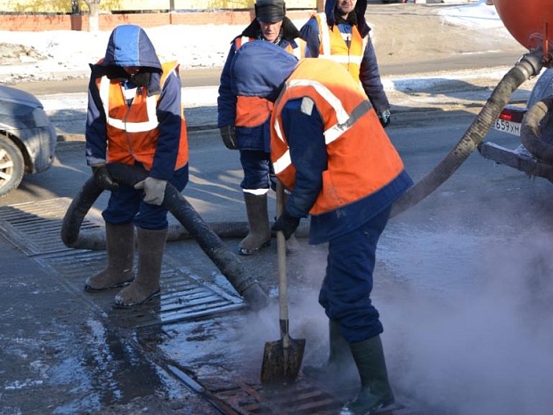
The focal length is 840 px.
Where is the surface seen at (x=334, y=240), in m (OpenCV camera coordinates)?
(0.27, 0.15, 3.84)

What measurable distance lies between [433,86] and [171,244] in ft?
33.6

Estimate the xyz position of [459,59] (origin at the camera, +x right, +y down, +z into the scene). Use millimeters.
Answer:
(5013, -4073, 23090)

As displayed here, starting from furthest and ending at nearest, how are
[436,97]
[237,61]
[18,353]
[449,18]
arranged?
[449,18], [436,97], [237,61], [18,353]

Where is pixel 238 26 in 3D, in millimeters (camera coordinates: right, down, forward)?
(-1356, -6414, 29585)

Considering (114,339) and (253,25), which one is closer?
(114,339)

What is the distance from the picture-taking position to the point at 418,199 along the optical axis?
434 cm

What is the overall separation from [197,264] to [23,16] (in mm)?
23375

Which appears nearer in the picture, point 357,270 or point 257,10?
point 357,270

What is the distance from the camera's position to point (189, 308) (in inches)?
208

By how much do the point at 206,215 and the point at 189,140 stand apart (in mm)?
3541

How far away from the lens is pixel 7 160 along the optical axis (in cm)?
804

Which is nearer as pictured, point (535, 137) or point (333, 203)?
point (333, 203)

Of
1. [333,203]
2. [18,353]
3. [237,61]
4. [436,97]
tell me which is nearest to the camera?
[333,203]

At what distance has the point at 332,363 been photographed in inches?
170

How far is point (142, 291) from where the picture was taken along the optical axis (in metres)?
5.35

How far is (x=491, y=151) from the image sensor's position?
281 inches

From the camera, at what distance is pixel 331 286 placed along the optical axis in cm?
391

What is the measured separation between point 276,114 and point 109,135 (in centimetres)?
180

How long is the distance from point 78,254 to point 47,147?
223 cm

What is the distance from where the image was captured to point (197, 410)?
3936 mm

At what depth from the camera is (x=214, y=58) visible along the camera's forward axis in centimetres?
2352

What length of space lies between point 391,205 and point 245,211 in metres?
3.86
